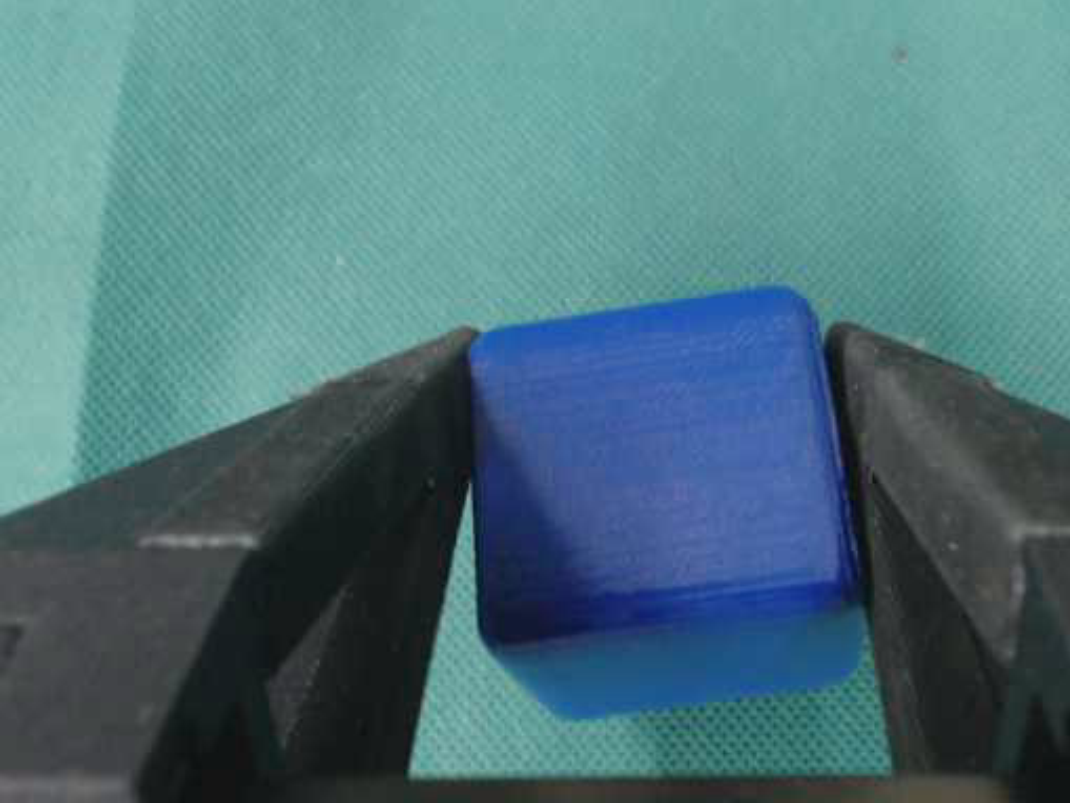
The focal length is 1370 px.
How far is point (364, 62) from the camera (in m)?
0.22
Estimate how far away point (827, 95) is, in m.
0.23
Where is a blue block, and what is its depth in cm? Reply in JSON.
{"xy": [665, 541], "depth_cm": 13.4}
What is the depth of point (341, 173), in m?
0.21
